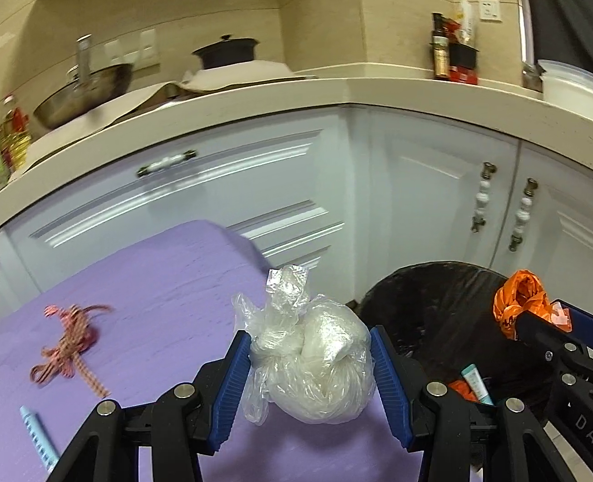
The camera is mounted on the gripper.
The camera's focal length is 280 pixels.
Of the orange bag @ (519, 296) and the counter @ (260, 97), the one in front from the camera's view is the orange bag.
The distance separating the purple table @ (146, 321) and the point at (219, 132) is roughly three hundred eighty-five millimetres.
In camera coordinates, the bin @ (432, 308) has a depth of three hundred seventy-four millimetres.
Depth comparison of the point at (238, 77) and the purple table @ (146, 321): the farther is the point at (238, 77).
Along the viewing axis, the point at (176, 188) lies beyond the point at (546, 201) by two hundred thirty-three millimetres.
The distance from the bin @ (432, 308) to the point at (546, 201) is two hundred forty-one millimetres.
